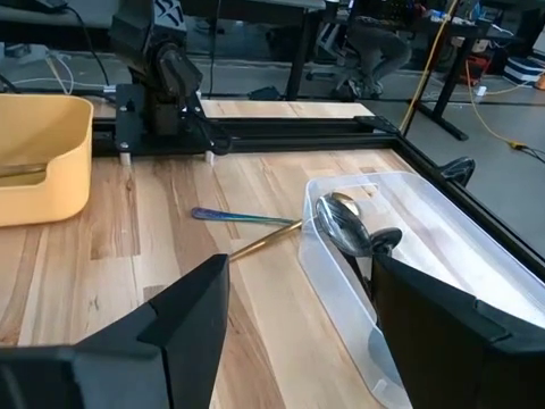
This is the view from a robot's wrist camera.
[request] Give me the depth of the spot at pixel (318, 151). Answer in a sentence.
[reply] The spot at pixel (318, 151) has a depth from the camera of 0.566 m.
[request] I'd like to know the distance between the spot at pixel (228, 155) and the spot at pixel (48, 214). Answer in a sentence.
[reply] Between the spot at pixel (228, 155) and the spot at pixel (48, 214), the distance is 0.247 m.
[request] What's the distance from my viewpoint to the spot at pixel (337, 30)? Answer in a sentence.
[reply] The spot at pixel (337, 30) has a depth from the camera of 3.154 m.
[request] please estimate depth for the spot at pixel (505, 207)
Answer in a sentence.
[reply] The camera sees the spot at pixel (505, 207) at a depth of 2.244 m.
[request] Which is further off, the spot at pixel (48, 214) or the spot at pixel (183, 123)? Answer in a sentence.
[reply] Between the spot at pixel (48, 214) and the spot at pixel (183, 123), the one lying at greater depth is the spot at pixel (183, 123).
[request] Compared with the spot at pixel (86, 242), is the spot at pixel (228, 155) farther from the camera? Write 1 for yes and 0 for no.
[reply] 1
